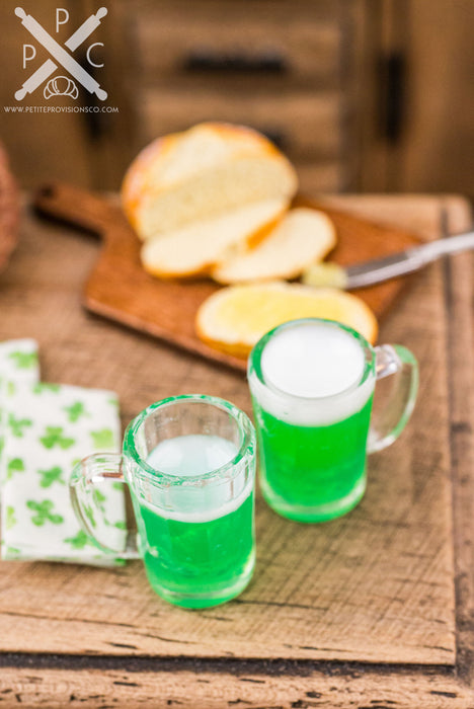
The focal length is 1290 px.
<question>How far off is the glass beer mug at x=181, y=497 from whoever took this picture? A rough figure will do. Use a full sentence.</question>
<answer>The z-distance from the camera to the glass beer mug at x=181, y=497 is 8 cm.</answer>
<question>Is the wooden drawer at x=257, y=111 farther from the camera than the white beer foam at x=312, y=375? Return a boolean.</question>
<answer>True</answer>
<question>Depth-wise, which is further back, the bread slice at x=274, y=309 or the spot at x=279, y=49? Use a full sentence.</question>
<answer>Comparing the spot at x=279, y=49 and the bread slice at x=274, y=309, the more distant object is the spot at x=279, y=49.</answer>
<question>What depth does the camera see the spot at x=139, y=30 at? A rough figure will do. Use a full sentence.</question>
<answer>As far as I can tell, the spot at x=139, y=30 is 17 cm from the camera.</answer>
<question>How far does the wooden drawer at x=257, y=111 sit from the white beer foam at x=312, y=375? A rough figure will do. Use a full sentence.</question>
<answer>The distance of the white beer foam at x=312, y=375 from the wooden drawer at x=257, y=111 is about 9 cm.</answer>
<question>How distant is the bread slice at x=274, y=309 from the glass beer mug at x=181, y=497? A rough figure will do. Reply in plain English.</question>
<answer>Straight-line distance, the glass beer mug at x=181, y=497 to the bread slice at x=274, y=309: 3 cm.</answer>
